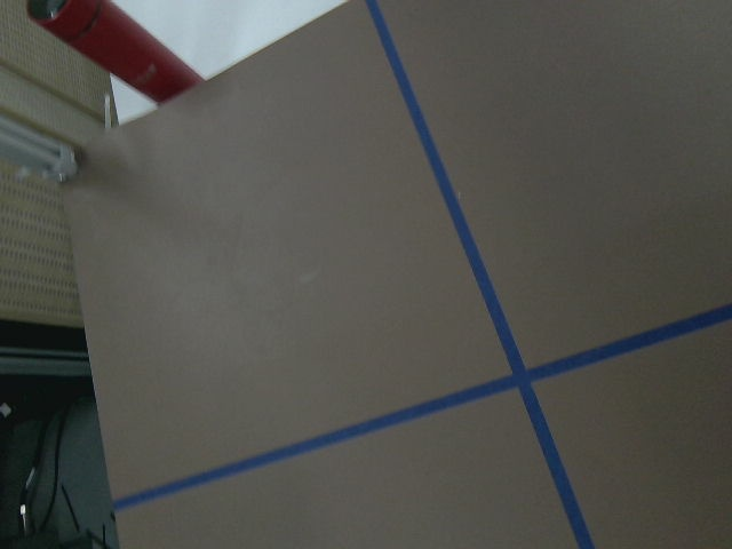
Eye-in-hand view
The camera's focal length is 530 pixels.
> Camera distance of the point at 52,148 in centimetres?
56.2 centimeters.
> How far is the point at 52,148 to the point at 375,164 in centimetres?
35.5 centimeters.
> How far is the point at 375,164 from where the picture was taken in centimetres?
47.1 centimeters.
> How distant is the point at 205,86 from the point at 474,360 in centimetres?
39.0 centimeters.
